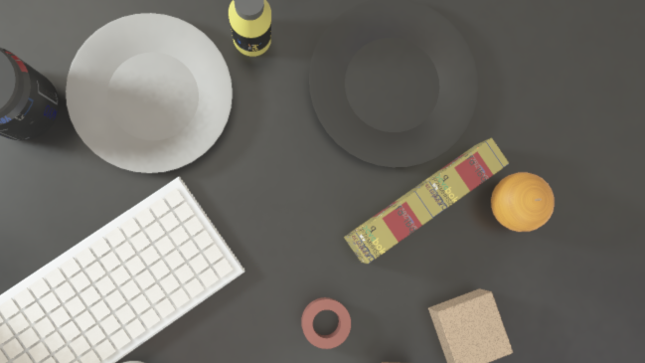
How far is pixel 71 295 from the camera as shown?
22.36 inches

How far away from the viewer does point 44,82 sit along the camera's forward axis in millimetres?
569

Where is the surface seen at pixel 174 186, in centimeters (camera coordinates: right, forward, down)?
(-16.6, 59.4, 0.6)

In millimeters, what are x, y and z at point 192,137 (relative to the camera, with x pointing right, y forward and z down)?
(-148, 605, -49)

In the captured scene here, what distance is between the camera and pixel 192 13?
24.88 inches

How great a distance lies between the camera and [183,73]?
61.9 cm

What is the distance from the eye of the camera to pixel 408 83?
644mm

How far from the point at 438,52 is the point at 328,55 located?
0.135 m

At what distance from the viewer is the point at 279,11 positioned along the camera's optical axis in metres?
0.642

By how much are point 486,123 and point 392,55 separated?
142mm

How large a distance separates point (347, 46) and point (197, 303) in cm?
34.4

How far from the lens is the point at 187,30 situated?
0.611 m

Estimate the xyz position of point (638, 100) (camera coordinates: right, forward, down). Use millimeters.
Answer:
(399, 675, -101)

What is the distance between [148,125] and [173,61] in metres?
0.080

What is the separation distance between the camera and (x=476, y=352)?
1.916ft

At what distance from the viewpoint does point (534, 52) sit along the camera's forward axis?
66.9 cm
